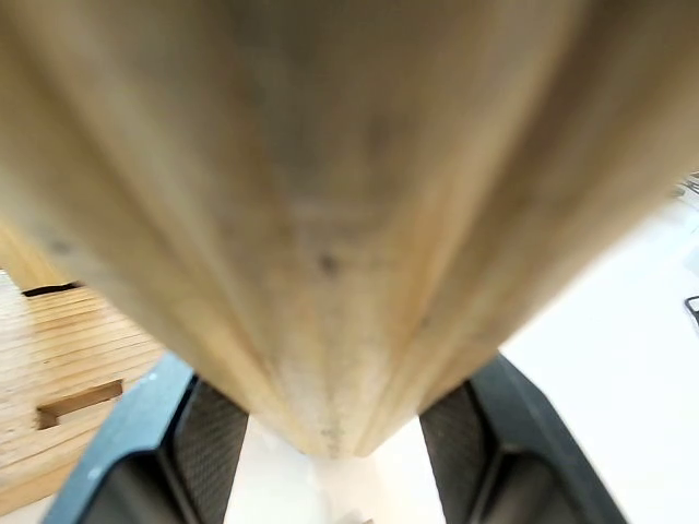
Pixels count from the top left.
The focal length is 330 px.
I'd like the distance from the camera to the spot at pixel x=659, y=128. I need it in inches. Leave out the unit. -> 1.4
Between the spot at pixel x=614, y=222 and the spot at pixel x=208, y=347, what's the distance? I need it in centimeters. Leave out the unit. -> 6.3
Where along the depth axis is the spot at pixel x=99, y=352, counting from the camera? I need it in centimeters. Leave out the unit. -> 17.0
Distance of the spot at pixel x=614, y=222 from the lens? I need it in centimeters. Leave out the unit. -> 4.2
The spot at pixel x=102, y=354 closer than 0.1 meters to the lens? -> No.
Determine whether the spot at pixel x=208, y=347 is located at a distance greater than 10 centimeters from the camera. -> No.
